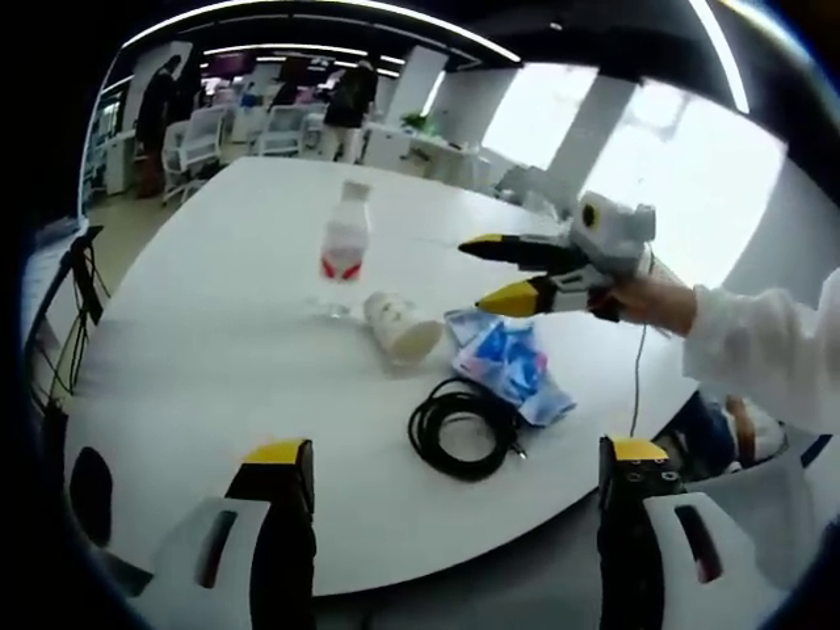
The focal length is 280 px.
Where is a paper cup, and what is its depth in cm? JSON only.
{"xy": [400, 328], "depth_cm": 29.3}
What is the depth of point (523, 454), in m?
0.268
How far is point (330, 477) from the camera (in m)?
0.204
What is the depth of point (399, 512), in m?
0.203
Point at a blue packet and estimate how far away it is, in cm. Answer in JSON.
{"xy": [505, 361], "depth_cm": 32.0}
